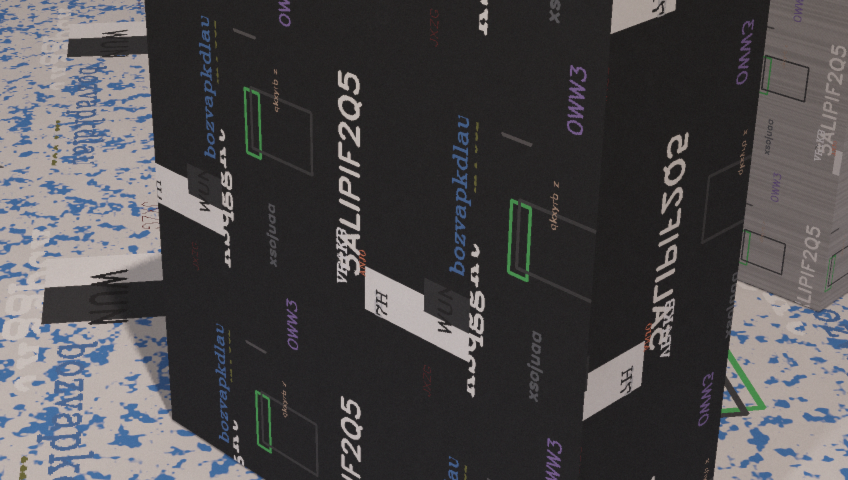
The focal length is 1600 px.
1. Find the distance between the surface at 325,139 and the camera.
42.9 cm
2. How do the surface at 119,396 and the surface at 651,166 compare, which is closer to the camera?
the surface at 651,166
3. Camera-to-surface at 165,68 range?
47.2 cm
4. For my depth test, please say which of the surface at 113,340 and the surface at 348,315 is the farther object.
the surface at 113,340
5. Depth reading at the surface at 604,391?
39.5 cm
